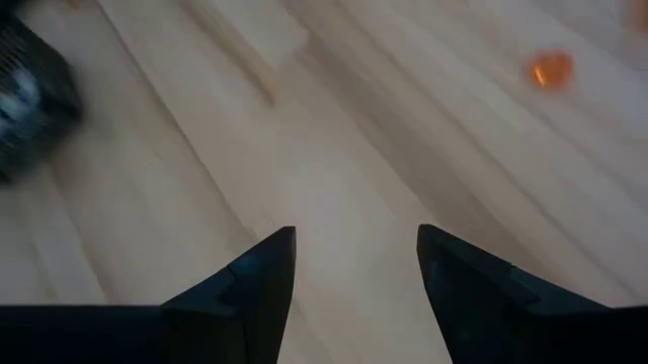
the surface at (x=257, y=149) to the surface at (x=616, y=67) straight line (m)	0.245
which nearer the surface at (x=330, y=215) or the surface at (x=539, y=228)	surface at (x=539, y=228)
camera-nearest of the surface at (x=577, y=154) and the surface at (x=256, y=144)	surface at (x=577, y=154)
